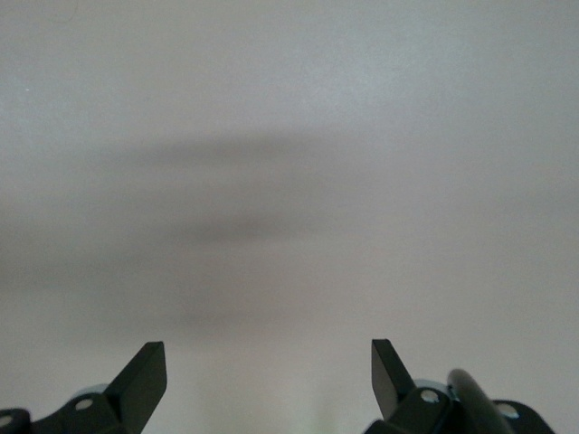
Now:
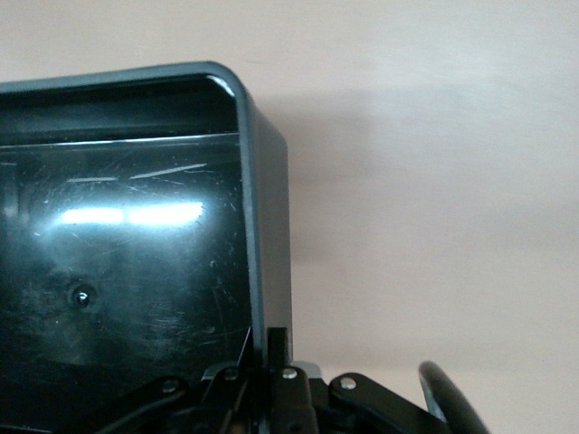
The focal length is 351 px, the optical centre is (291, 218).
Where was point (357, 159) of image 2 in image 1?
[137, 88]
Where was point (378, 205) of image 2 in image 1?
[155, 120]
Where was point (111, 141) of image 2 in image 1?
out of view
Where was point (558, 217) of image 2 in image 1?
[268, 126]
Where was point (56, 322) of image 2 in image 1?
out of view
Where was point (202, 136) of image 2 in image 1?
out of view
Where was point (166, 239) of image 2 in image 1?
out of view
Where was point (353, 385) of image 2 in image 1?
on the gripper
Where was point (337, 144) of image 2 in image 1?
[123, 77]
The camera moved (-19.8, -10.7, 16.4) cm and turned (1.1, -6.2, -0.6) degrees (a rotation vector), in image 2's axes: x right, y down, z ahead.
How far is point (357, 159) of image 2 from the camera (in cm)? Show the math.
Same point in image 1: (137, 88)
Lens distortion: small
Without the rotation = (137, 88) rotated by (-1.1, 6.2, 0.6) degrees = (183, 99)
Shift in x = 183 − 357 = -174 px
Pixels from centre = 183 − 291 = -108 px
Depth = (focal length × move right − pixels from centre × move ahead) ÷ shift = (351 × (-19.8) − (-108) × 16.4) ÷ (-174) = (-6949.8 − (-1771.2)) ÷ (-174) = -5178.6 ÷ (-174) = 29.8 cm
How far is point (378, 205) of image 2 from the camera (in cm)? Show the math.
Same point in image 1: (155, 120)
Lens distortion: small
Without the rotation = (155, 120) rotated by (-1.1, 6.2, 0.6) degrees = (199, 129)
Shift in x = 199 − 378 = -179 px
Pixels from centre = 199 − 291 = -92 px
Depth = (focal length × move right − pixels from centre × move ahead) ÷ shift = (351 × (-19.8) − (-92) × 16.4) ÷ (-179) = (-6949.8 − (-1508.8)) ÷ (-179) = -5441 ÷ (-179) = 30.4 cm
